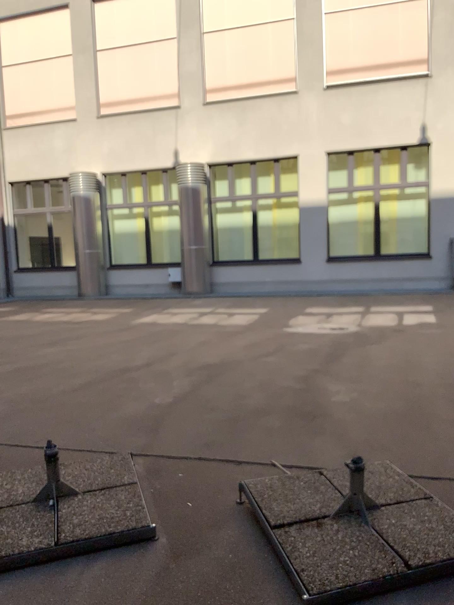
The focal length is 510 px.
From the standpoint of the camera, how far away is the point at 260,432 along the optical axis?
3533 millimetres

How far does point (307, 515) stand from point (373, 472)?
0.52 meters

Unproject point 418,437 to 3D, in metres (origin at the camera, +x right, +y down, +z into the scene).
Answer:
(1.25, 0.89, 3.34)

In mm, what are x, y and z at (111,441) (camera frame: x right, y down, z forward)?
(-790, 956, 3455)

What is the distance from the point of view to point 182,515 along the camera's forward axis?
2.47 m

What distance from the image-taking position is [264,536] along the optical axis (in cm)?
226

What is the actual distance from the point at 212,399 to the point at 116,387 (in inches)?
40.0

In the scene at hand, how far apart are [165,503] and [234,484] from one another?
0.39 m

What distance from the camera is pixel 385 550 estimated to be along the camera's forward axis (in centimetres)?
203

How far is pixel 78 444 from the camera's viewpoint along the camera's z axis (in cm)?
342

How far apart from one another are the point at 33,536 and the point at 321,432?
1934mm

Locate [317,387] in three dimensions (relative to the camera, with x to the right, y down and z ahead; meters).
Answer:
(0.80, 0.79, 4.62)

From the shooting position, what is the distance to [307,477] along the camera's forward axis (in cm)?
260

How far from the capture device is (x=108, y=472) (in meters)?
2.74

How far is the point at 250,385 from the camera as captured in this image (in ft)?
15.8

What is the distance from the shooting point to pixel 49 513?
2.39 metres
